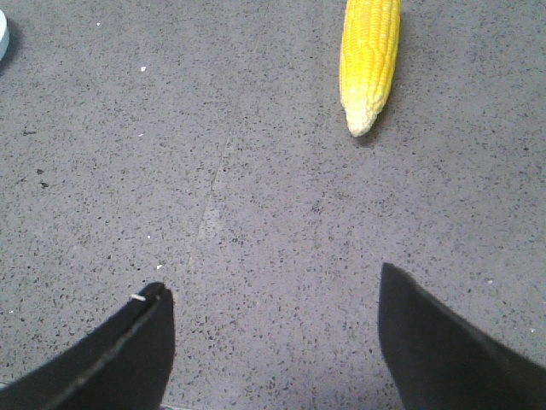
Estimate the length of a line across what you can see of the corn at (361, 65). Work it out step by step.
Physical size: about 4.4 cm
Edges: (340, 63), (393, 70)
Size in the image = sqrt((393 - 340)^2 + (70 - 63)^2) = 53 px
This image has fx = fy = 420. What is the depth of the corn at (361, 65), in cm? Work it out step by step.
Depth = focal length * physical size / size in the image = 420 * 4.4 / 53 = 34.9 cm
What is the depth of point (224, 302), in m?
0.279
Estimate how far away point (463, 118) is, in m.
0.352
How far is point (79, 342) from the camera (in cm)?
8.3
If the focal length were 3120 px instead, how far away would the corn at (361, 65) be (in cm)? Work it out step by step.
Depth = focal length * physical size / size in the image = 3120 * 4.4 / 53 = 259.0 cm
